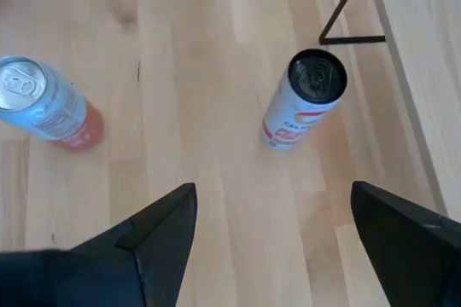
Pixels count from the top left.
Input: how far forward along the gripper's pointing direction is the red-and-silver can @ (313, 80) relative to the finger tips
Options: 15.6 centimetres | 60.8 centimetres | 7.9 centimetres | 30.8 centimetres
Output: 15.6 centimetres
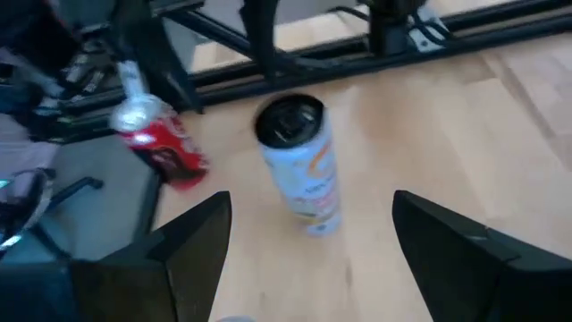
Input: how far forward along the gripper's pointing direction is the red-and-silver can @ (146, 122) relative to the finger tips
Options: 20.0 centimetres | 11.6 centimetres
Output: 20.0 centimetres
